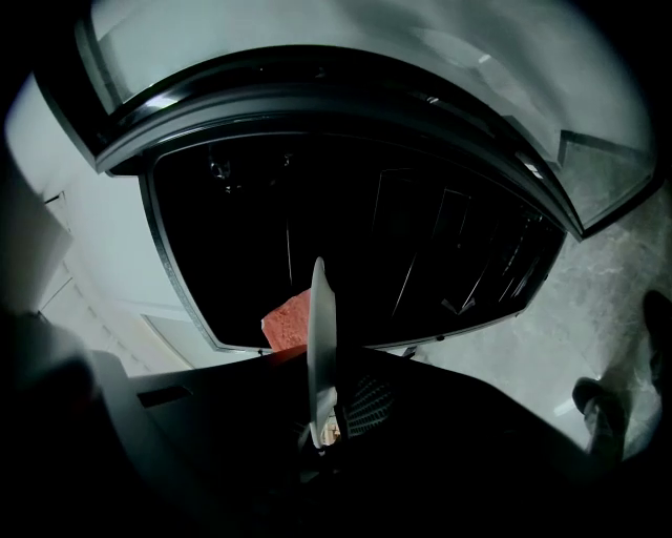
[request] Please estimate how far the point at (270, 322) lies from the watermelon slice @ (286, 322).
[reply] 0.018 meters.
[request] What's the camera's distance to the watermelon slice @ (286, 322)?
Options: 0.292 meters | 0.138 meters
[reply] 0.138 meters
[request] Under 0.47 meters from the camera, the point at (420, 349)?
Options: Yes | No
[reply] No
[request] The point at (475, 334) is how far from the point at (467, 330)?
Options: 1.039 meters | 0.559 meters | 1.934 meters | 0.300 meters
[reply] 0.559 meters
[request] How far away does the point at (232, 348) sit from the point where this was shot?
Options: 0.125 meters | 1.241 meters | 0.268 meters | 0.577 meters
[reply] 0.268 meters
[request] the depth at the point at (467, 330)?
Options: 0.693 meters | 0.349 meters
[reply] 0.349 meters
[request] is the point at (475, 334) more distant from the lens than the point at (270, 322)
Options: Yes | No
[reply] Yes
